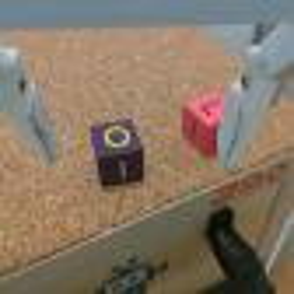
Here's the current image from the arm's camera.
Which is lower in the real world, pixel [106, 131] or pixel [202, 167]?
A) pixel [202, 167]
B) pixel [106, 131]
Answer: A)
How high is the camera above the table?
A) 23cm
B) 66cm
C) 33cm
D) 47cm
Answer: A)
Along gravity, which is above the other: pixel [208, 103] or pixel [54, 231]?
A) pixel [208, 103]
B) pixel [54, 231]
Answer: A)
